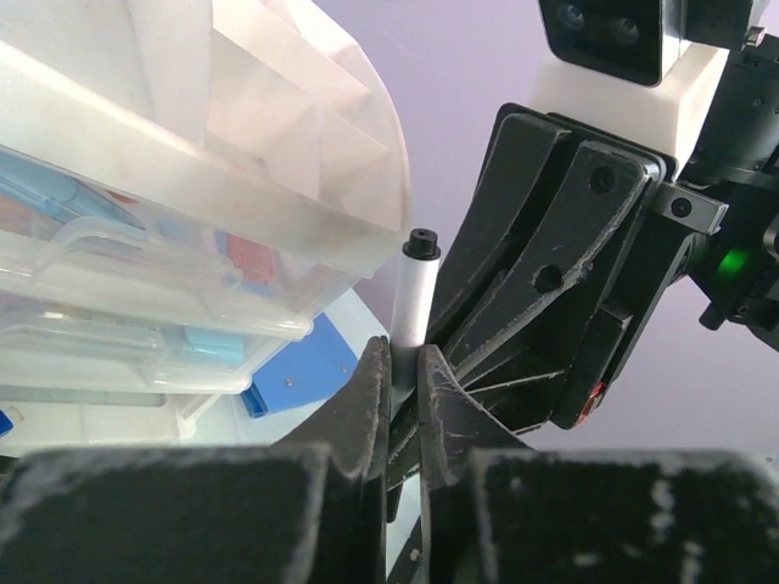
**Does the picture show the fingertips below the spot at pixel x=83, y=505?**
No.

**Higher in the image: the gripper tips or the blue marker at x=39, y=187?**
The blue marker at x=39, y=187 is higher in the image.

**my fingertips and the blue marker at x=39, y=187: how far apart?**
Distance from the claw tips to the blue marker at x=39, y=187 is estimated at 7.2 in.

